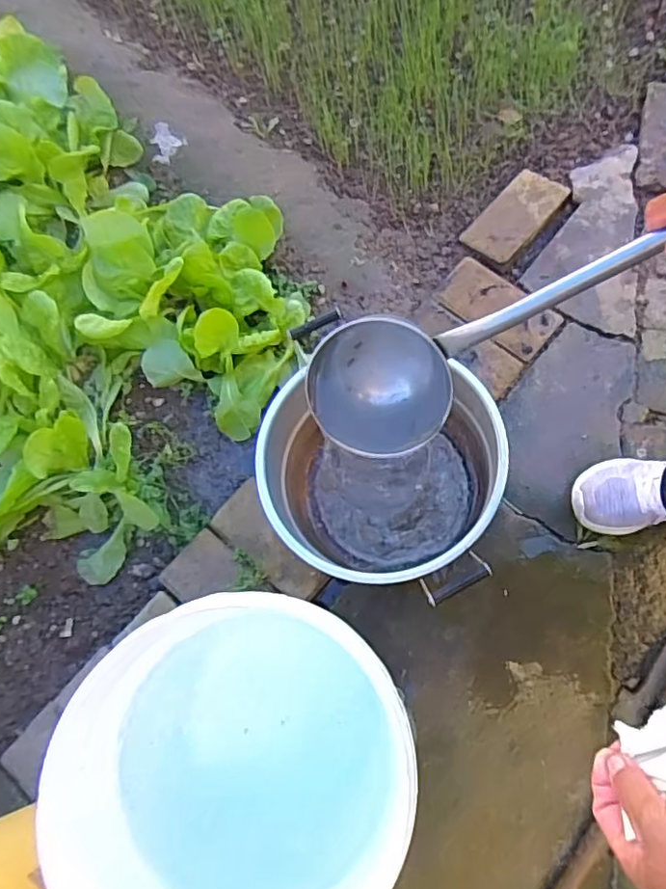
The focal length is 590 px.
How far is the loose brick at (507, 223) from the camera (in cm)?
100.6
